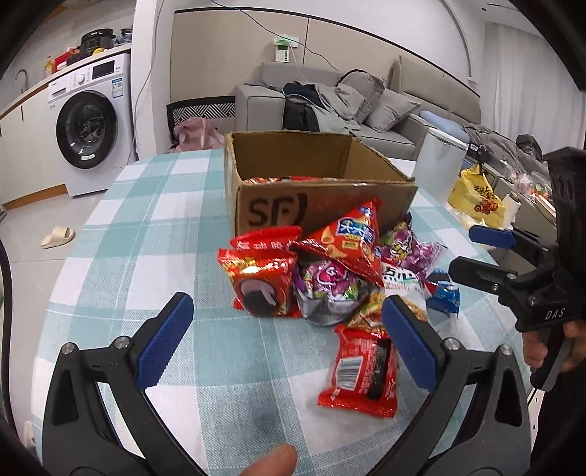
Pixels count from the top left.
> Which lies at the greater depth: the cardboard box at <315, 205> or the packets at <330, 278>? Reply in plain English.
Of the cardboard box at <315, 205> and the packets at <330, 278>, the camera is farther from the cardboard box.
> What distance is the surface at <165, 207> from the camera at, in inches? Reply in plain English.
From where the picture was taken, the surface at <165, 207> is about 12.8 inches away.
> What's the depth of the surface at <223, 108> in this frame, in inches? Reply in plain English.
The estimated depth of the surface at <223, 108> from the camera is 61.7 inches.
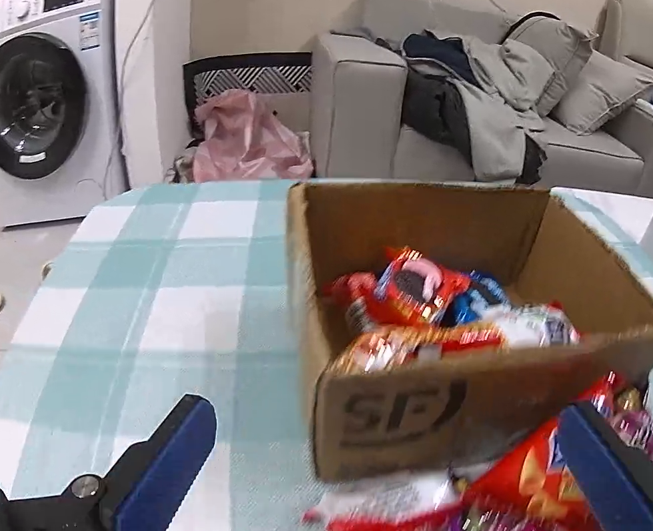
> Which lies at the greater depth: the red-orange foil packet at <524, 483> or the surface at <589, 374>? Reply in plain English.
Of the red-orange foil packet at <524, 483> and the surface at <589, 374>, the camera is farther from the surface at <589, 374>.
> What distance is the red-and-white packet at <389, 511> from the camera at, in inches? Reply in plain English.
From where the picture was taken, the red-and-white packet at <389, 511> is about 5.9 inches away.
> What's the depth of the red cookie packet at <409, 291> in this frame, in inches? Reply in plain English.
The estimated depth of the red cookie packet at <409, 291> from the camera is 9.7 inches.
